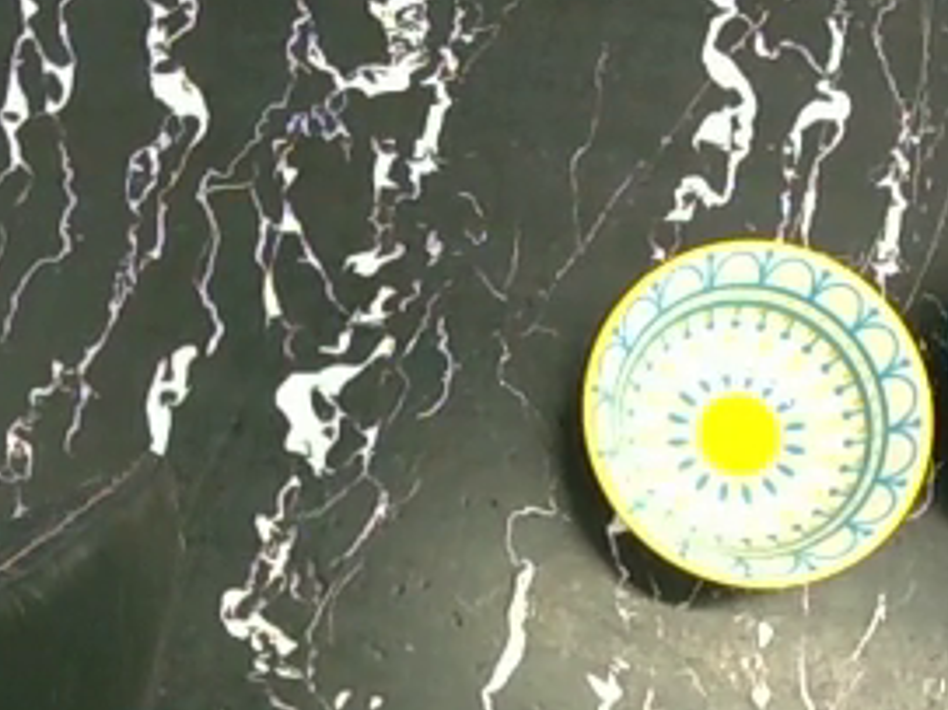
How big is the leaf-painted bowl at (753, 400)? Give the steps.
Real span ≈ 12.1 cm
Edge pixels: (585, 414), (928, 414)
Span in the image = 928 - 585 = 343 px
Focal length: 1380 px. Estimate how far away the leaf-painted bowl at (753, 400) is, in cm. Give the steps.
Distance from the camera = focal length · real span / span in the image = 1380 · 12.1 / 343 = 48.7 cm
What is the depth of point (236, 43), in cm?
55.1
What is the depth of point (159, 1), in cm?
55.3
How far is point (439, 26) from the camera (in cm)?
56.3
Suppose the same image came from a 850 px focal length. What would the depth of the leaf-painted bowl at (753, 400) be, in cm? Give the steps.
Distance from the camera = focal length · real span / span in the image = 850 · 12.1 / 343 = 30.0 cm
